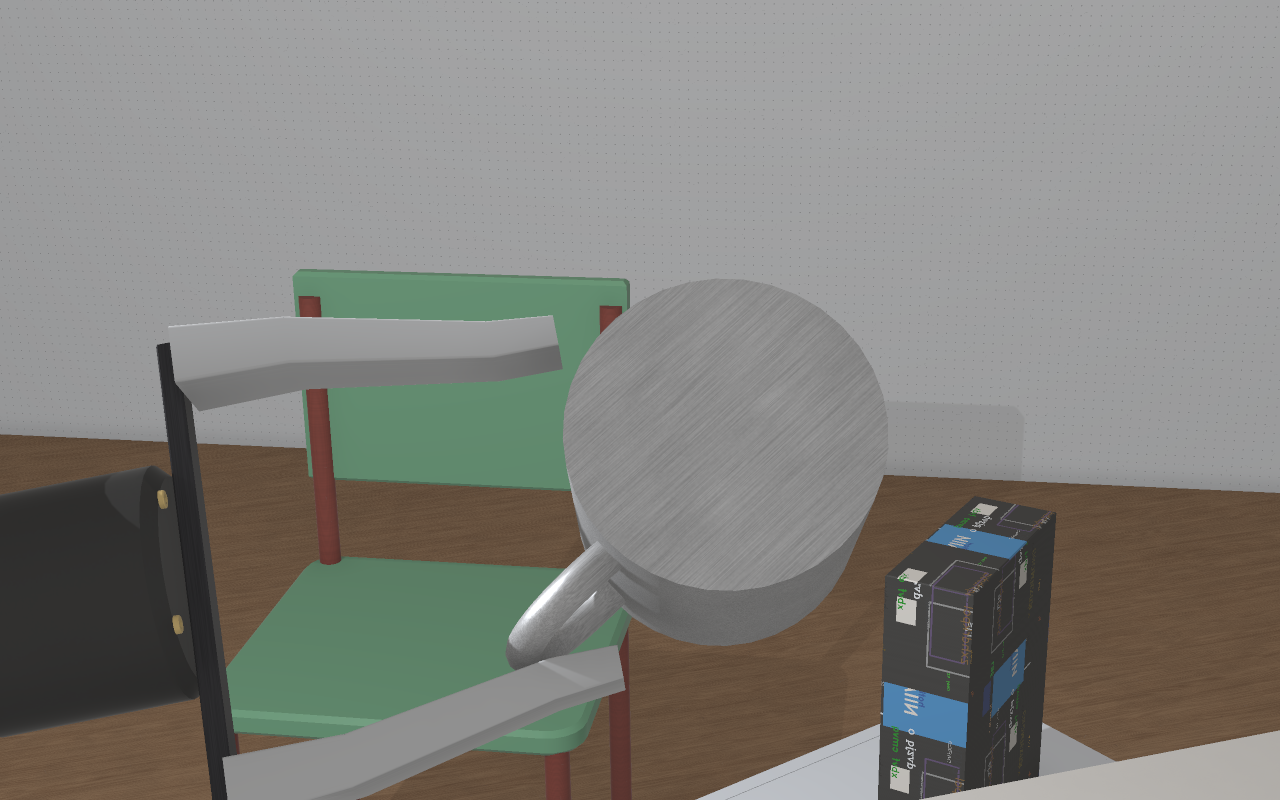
Estimate the distance from the camera to the mug seen at (712, 469). [m]
~0.46 metres
Estimate the distance from the camera to the point at (367, 28). [m]
~3.71 metres
Estimate the distance from the camera to the point at (502, 63). [m]
~3.69 metres
Estimate the distance from the camera to the point at (912, 659). [m]
~1.27 metres
Estimate the distance from the camera to the point at (565, 772). [m]
~1.97 metres
Estimate the distance from the camera to the point at (201, 29). [m]
~3.76 metres
